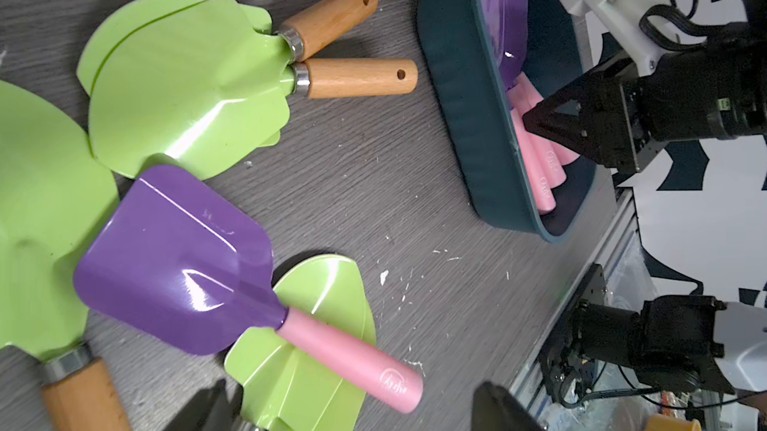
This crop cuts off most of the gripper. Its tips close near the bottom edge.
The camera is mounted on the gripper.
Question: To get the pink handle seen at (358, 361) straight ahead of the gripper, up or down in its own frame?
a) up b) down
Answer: b

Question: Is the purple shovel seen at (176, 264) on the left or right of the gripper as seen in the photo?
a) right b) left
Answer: b

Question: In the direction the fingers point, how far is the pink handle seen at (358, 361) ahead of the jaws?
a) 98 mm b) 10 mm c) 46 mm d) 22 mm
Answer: a

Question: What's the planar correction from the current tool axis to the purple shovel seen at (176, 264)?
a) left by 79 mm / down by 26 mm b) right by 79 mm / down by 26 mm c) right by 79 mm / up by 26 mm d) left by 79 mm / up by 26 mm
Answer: a

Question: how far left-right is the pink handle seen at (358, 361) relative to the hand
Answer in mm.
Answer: right by 9 mm

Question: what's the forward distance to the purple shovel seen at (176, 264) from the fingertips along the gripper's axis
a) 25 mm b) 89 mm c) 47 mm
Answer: b

